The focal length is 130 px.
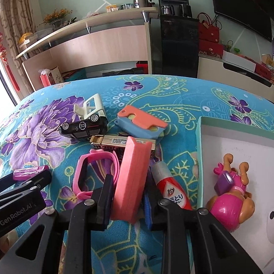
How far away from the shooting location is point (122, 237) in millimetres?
93

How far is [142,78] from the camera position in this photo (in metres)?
0.29

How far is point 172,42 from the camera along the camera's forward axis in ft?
2.82

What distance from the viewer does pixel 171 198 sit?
4.12 inches

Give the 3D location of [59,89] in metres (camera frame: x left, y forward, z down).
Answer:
(0.240, 0.334, -0.154)

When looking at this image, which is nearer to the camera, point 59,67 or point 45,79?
point 45,79

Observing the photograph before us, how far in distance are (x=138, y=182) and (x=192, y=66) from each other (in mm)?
1238

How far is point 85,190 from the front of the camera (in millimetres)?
129

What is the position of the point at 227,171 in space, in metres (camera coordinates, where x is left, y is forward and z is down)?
(-0.090, 0.102, 0.032)

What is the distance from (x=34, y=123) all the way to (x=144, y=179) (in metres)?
0.28

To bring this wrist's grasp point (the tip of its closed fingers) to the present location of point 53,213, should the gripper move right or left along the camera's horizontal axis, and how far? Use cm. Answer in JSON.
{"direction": "left", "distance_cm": 3.8}

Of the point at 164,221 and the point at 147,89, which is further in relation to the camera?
the point at 147,89

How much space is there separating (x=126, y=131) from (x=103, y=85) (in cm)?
18.2

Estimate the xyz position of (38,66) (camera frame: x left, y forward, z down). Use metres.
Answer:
(1.079, 0.975, -0.834)

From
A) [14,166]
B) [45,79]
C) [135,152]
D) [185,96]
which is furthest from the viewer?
[45,79]

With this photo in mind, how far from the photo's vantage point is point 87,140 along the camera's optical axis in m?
0.18

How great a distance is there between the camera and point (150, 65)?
818mm

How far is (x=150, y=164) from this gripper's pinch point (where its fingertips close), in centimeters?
3.9

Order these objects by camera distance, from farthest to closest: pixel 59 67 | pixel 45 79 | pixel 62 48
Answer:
pixel 59 67 → pixel 62 48 → pixel 45 79

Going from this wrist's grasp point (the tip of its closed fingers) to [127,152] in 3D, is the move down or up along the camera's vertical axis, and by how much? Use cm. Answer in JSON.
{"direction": "up", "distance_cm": 3.2}

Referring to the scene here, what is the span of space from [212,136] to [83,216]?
0.601 ft

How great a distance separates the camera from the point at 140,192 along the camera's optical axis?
0.09 m

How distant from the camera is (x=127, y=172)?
9.0cm

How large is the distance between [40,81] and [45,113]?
4.329ft

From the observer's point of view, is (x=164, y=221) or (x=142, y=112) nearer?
(x=164, y=221)

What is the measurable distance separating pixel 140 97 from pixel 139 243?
0.23m

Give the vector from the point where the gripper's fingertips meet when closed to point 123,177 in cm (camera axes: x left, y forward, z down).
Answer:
(-0.1, -3.6, -1.5)
